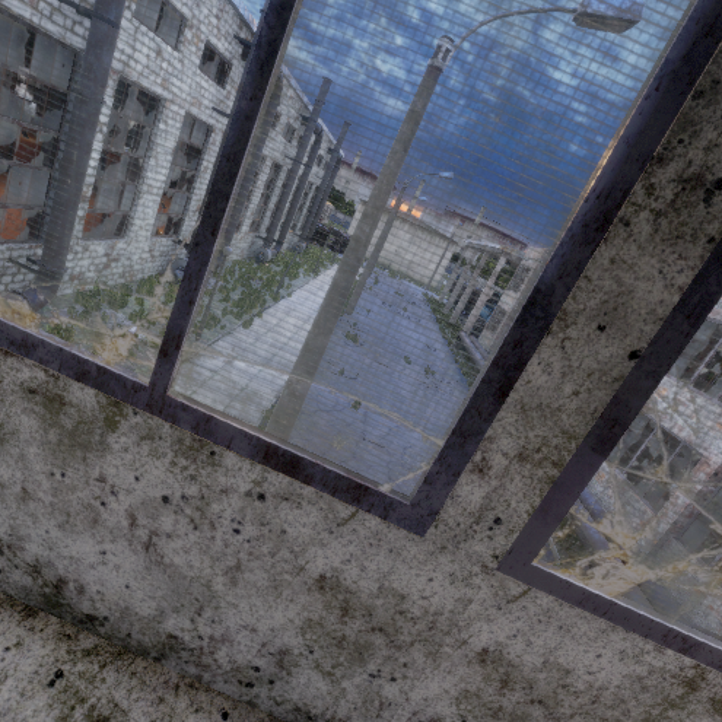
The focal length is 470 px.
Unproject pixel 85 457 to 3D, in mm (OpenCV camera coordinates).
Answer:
(-758, 264, 1226)

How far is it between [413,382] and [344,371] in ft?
14.3

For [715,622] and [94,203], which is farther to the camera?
[94,203]

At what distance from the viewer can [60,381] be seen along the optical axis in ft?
3.84

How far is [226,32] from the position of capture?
705 inches

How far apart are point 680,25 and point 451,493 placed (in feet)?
3.46

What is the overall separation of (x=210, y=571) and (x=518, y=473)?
88cm

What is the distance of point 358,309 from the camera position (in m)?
33.6

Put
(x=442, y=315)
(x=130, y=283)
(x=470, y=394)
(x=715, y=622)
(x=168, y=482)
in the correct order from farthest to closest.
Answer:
(x=442, y=315) → (x=130, y=283) → (x=715, y=622) → (x=168, y=482) → (x=470, y=394)

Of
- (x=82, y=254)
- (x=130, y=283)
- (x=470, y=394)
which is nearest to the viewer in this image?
(x=470, y=394)

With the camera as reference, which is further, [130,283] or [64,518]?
[130,283]

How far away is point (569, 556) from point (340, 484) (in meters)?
14.6

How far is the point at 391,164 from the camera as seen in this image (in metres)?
7.74

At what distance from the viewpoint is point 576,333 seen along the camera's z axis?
105cm

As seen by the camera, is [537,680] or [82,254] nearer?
[537,680]

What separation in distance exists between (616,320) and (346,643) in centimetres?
112

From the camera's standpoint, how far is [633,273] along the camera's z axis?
101 centimetres

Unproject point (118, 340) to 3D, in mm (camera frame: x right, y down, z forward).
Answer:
(-7307, -609, 13559)

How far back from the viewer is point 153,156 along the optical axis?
1656 cm

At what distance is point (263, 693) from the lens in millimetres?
1412

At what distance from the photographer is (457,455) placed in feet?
3.80

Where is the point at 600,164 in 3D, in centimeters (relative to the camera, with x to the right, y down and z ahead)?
(48, -40, 99)

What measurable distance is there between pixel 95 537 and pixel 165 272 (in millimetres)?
22537
